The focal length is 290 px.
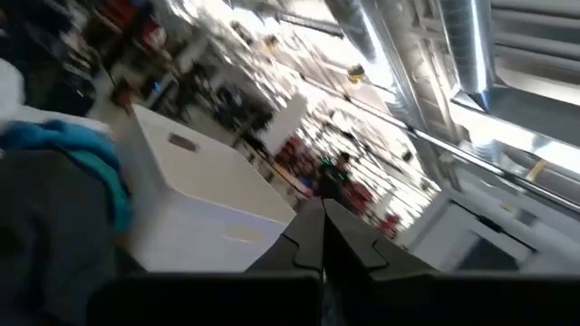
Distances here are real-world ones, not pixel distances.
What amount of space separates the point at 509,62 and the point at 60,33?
305.9 centimetres

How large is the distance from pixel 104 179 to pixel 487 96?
301.5cm

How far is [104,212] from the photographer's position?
0.34 m

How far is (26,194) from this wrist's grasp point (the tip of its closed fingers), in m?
0.33

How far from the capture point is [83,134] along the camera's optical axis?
40.3cm

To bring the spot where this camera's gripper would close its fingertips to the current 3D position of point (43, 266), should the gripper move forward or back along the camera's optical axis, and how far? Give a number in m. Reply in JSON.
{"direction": "forward", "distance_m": 0.178}

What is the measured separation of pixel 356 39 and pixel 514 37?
63.13 inches

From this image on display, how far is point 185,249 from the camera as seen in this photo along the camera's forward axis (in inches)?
16.37

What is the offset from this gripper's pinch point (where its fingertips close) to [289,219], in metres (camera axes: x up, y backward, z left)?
(-0.101, -0.504, 0.016)

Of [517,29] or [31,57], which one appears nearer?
[31,57]

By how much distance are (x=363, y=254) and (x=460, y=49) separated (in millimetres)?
2682

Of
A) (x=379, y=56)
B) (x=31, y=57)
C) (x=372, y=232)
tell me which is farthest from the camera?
(x=379, y=56)

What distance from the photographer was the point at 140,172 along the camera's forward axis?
18.77 inches

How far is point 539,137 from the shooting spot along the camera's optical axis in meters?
2.34

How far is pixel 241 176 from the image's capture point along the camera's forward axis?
757 mm

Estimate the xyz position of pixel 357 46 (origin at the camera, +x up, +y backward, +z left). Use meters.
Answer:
(1.392, -3.479, -0.782)

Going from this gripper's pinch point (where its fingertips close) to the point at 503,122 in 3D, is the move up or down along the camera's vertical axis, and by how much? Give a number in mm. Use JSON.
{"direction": "up", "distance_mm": 369}

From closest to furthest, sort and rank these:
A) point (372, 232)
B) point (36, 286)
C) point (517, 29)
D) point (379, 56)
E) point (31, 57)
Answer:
point (372, 232) < point (36, 286) < point (31, 57) < point (517, 29) < point (379, 56)

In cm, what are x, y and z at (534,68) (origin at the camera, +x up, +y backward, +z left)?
(77.7, -237.3, -199.3)

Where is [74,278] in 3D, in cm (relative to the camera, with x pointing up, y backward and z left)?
(-12.5, -31.0, 23.4)

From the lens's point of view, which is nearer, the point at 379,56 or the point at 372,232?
the point at 372,232

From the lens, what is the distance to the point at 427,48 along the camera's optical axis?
3.12m

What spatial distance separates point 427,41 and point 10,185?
3460 millimetres

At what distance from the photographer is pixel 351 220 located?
0.08 meters

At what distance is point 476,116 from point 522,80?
44.5 centimetres

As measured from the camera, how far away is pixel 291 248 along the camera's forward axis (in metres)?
0.07
